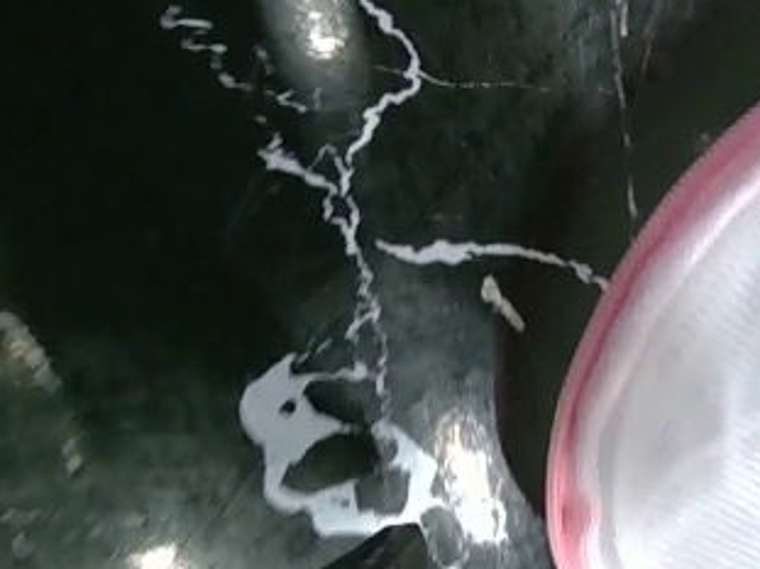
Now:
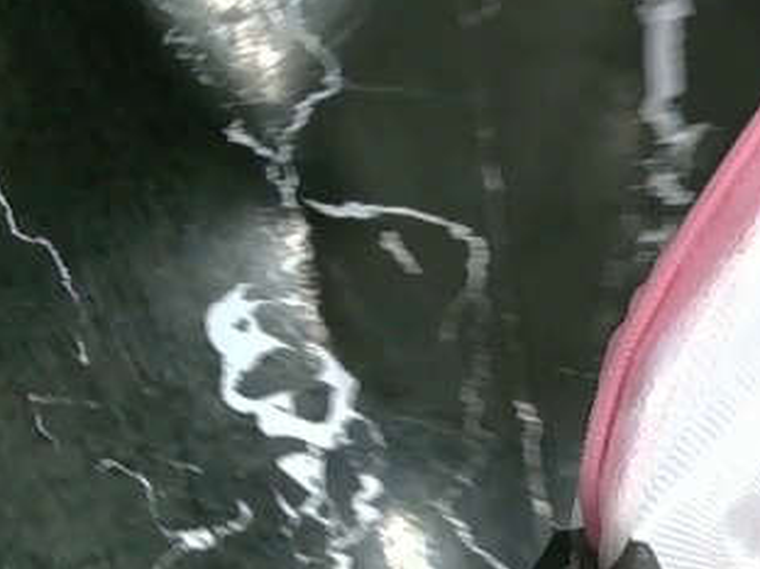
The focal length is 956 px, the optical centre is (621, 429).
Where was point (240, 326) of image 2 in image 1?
[287, 409]
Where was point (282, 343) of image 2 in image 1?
[341, 425]
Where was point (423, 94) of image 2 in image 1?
[546, 89]
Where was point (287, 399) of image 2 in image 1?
[347, 490]
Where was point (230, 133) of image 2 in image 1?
[269, 156]
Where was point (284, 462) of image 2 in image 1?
hidden
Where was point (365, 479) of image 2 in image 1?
out of view
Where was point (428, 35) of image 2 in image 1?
[557, 4]
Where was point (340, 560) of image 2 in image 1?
out of view
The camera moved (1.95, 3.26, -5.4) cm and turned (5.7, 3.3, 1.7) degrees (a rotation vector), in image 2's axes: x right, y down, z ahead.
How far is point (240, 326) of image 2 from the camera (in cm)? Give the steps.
Match in image 1: (287, 409)
Lens distortion: small
Corrected for the turn = (287, 409) rotated by (-5.7, -3.3, -1.7) degrees = (224, 516)
Disparity in y = 516 - 326 = 190 px
Pixels from centre = 516 - 429 = 87 px
Depth = (focal length · move down - pixels from centre · move ahead) / disparity = (956 · 3.26 - 87 · (-5.4)) / 190 = (3116.56 - (-469.8)) / 190 = 3586.36 / 190 = 18.9 cm
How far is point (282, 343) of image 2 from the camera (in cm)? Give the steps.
Match in image 1: (341, 425)
Lens distortion: small
Corrected for the turn = (341, 425) rotated by (-5.7, -3.3, -1.7) degrees = (280, 531)
Disparity in y = 531 - 343 = 188 px
Pixels from centre = 531 - 429 = 102 px
Depth = (focal length · move down - pixels from centre · move ahead) / disparity = (956 · 3.26 - 102 · (-5.4)) / 188 = (3116.56 - (-550.8)) / 188 = 3667.36 / 188 = 19.5 cm
